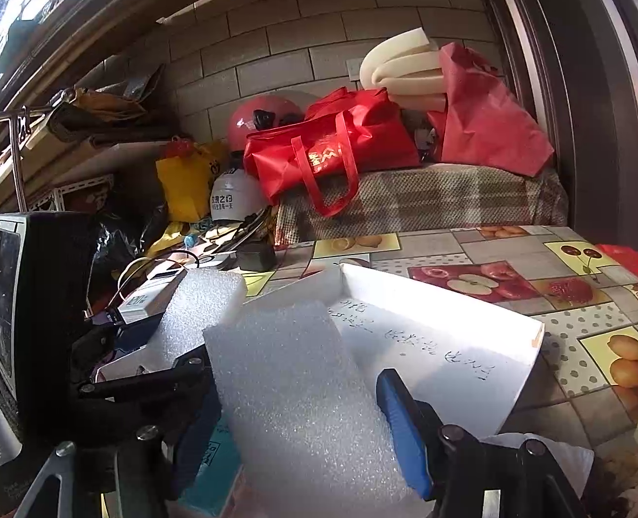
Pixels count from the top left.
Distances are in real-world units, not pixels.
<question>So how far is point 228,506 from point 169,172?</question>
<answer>Approximately 34.6 inches.</answer>
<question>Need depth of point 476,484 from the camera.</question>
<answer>Approximately 1.9 inches.</answer>
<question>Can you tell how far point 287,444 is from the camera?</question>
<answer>Approximately 3.6 inches.</answer>
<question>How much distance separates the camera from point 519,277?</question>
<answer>Approximately 13.7 inches.</answer>
